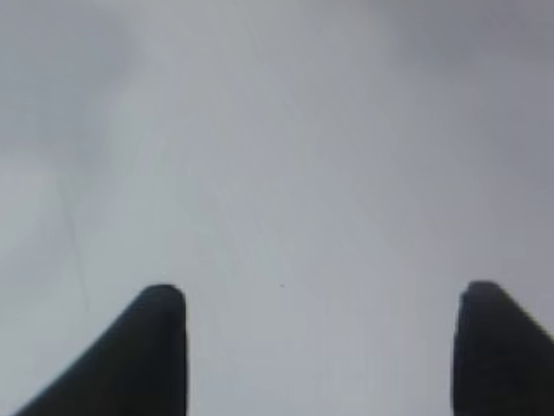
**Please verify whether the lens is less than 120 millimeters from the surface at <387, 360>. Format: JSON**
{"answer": false}

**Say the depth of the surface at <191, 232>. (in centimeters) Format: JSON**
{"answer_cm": 25.4}

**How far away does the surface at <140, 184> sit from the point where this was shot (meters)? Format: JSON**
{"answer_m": 0.249}

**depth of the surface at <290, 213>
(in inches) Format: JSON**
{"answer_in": 10.1}

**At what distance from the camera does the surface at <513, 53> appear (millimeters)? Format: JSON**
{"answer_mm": 261}

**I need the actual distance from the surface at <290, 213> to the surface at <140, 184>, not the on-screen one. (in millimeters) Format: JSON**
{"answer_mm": 46}

